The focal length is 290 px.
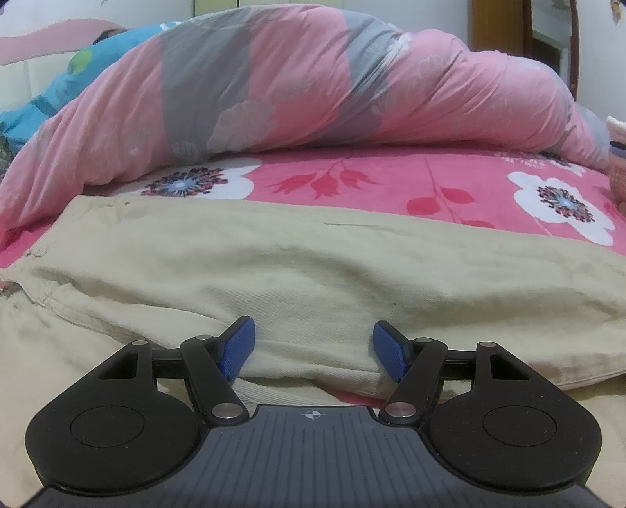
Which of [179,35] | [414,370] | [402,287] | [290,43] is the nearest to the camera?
[414,370]

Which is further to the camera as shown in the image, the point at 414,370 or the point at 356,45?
the point at 356,45

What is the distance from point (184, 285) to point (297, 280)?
0.067m

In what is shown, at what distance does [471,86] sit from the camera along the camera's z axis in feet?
1.312

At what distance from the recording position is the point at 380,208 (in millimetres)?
308

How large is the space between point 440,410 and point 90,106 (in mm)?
458

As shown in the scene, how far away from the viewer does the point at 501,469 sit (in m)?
0.037

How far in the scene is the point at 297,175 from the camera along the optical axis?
15.33 inches

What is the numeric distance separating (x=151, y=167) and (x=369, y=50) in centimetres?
38.0

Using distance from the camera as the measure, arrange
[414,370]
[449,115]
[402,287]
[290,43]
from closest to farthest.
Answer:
[414,370] < [402,287] < [290,43] < [449,115]

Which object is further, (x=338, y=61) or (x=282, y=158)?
(x=282, y=158)

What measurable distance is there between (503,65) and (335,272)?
611 millimetres

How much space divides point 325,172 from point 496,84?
39.0cm

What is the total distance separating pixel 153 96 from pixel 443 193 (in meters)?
0.402

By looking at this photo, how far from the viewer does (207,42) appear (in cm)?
28.8

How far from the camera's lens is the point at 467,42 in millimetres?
1550

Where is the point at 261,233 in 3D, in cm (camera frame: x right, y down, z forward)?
(-3.4, -1.5, 18.8)

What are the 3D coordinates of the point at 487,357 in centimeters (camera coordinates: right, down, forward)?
(5.6, 3.3, 7.9)

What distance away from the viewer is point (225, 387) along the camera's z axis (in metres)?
0.069

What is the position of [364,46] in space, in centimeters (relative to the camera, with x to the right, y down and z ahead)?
(7.7, -32.6, 36.3)

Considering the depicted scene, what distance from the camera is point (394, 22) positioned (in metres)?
1.579

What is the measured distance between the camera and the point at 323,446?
0.168ft

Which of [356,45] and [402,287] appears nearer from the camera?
[402,287]
